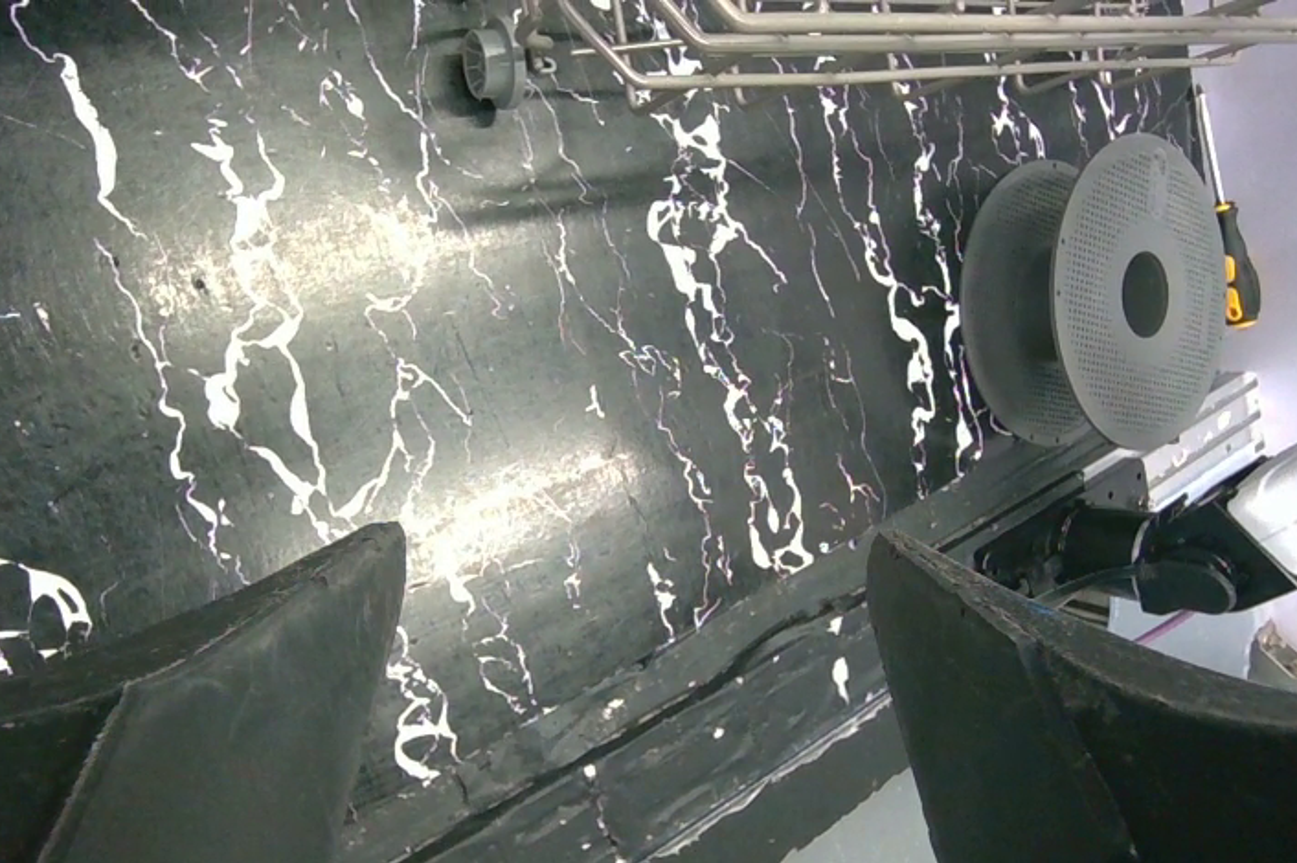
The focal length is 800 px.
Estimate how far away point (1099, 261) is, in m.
0.473
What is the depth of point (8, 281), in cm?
27.0
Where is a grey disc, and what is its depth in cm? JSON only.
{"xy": [1138, 256], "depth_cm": 50.2}
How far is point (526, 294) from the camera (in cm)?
36.4
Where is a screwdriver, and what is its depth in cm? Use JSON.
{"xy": [1246, 320], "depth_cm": 65.2}
